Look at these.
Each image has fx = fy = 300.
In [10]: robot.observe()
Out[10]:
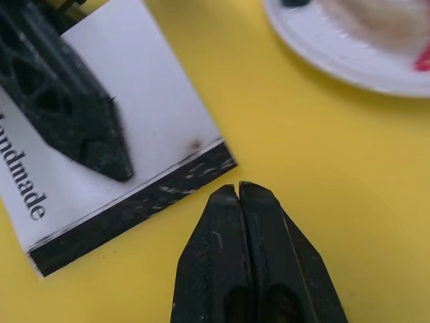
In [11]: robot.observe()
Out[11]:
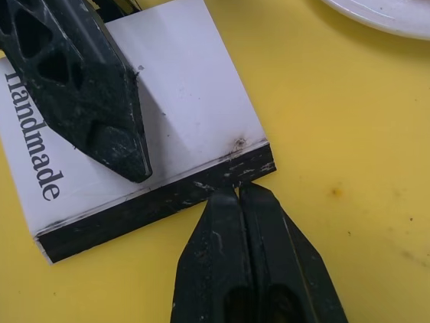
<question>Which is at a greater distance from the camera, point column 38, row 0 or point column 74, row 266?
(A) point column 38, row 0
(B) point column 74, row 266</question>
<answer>B</answer>
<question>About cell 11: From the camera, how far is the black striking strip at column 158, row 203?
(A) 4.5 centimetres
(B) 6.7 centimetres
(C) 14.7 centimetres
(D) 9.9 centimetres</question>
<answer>D</answer>
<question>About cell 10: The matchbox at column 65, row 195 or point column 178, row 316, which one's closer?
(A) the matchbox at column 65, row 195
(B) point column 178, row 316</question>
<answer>B</answer>
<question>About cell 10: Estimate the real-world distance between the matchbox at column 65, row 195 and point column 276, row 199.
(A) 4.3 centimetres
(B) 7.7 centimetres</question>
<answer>B</answer>
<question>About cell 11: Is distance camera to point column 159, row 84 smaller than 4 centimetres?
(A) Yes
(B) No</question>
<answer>B</answer>
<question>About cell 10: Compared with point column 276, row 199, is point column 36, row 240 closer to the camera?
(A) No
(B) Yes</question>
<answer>A</answer>
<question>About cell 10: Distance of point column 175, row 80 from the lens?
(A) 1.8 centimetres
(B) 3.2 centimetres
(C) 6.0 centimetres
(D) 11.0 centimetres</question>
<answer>D</answer>
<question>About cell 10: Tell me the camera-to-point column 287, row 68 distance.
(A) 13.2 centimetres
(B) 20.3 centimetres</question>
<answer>A</answer>
